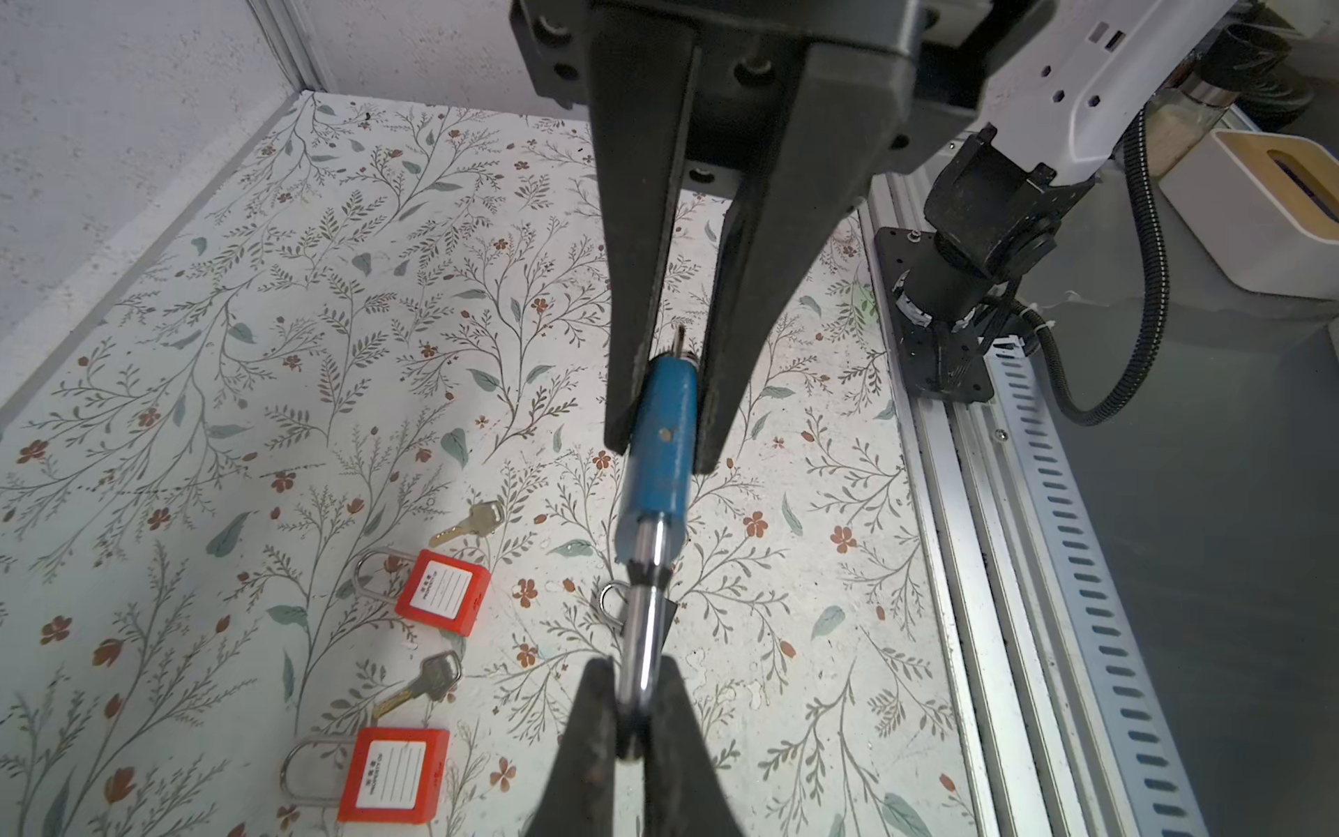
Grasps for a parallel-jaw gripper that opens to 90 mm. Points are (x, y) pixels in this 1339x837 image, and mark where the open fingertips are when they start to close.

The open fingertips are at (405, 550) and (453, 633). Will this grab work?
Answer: No

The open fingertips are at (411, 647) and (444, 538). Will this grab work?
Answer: Yes

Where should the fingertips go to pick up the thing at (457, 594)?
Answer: [[423, 647], [464, 548]]

